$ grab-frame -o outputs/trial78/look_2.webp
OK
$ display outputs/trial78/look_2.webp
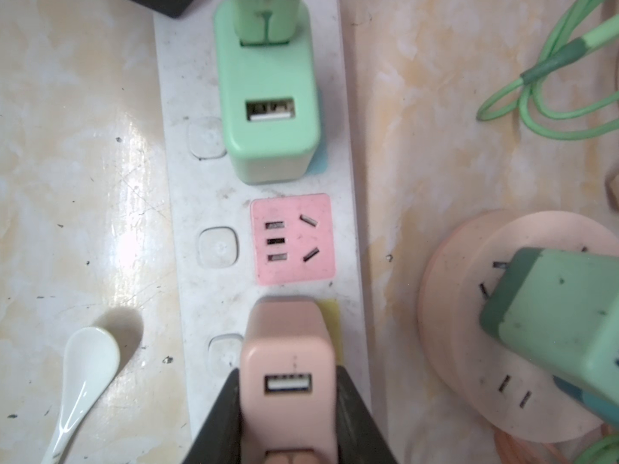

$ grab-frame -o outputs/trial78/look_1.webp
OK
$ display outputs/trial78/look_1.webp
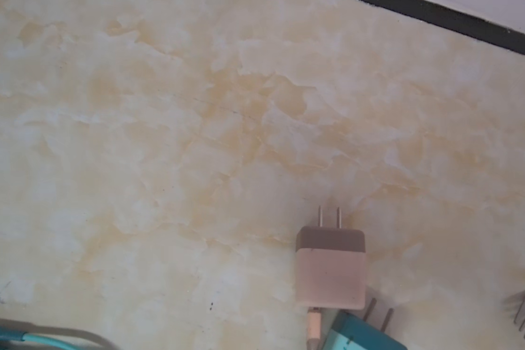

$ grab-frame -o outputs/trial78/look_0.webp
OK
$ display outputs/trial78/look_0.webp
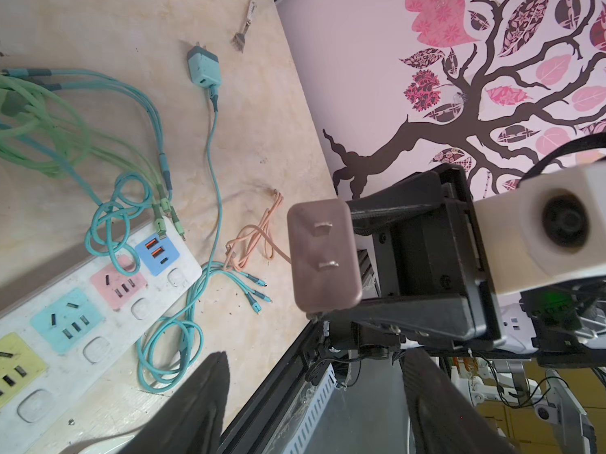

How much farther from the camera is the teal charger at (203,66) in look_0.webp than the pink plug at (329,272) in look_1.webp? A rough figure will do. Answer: 21 centimetres.
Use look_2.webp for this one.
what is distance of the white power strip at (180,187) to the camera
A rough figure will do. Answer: 12 centimetres.
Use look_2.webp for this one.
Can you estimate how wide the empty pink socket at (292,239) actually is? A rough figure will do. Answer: 3 centimetres.
